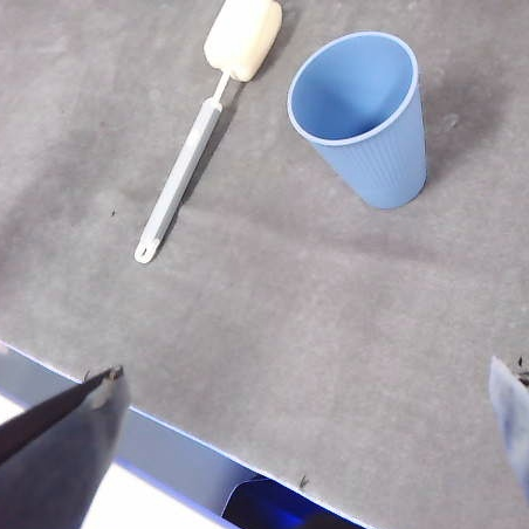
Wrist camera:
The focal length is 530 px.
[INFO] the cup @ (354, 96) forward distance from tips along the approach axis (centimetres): 28.9
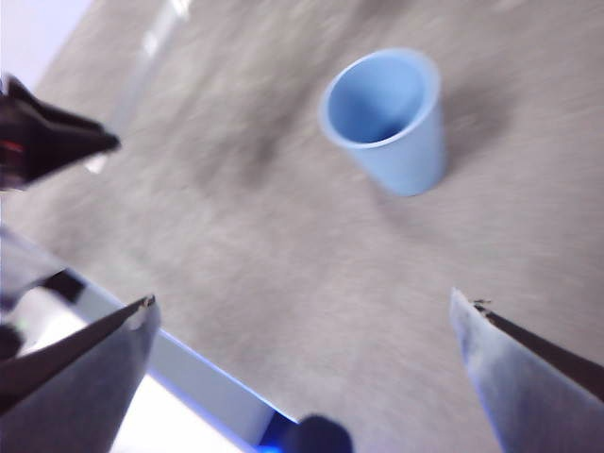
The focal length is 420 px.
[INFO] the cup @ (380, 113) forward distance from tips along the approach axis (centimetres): 26.5
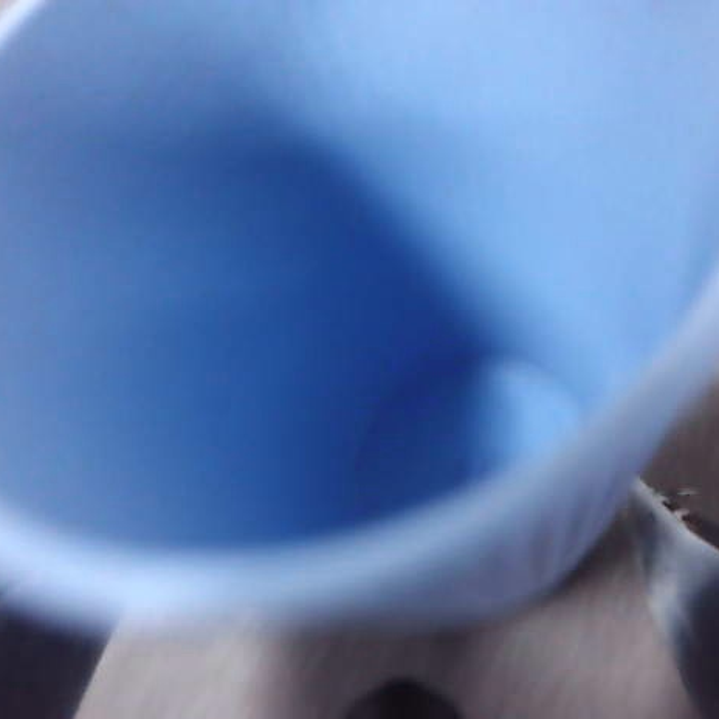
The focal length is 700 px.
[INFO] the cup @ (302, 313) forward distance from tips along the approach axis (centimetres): 0.9
